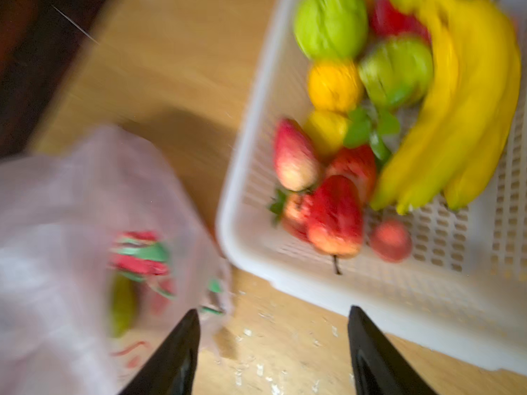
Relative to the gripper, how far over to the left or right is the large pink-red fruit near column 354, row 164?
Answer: Should be 3.4 in right.
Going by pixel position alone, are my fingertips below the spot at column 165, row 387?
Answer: Nope.
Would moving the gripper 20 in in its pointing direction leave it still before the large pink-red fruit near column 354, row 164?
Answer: Nope.
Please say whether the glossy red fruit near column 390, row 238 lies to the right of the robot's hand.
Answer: Yep.
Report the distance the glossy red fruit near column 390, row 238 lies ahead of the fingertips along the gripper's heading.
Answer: It's 4.5 in.
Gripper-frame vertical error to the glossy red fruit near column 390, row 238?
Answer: Go 2.1 in down.
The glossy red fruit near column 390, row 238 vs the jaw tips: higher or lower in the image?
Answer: The glossy red fruit near column 390, row 238 is higher in the image.
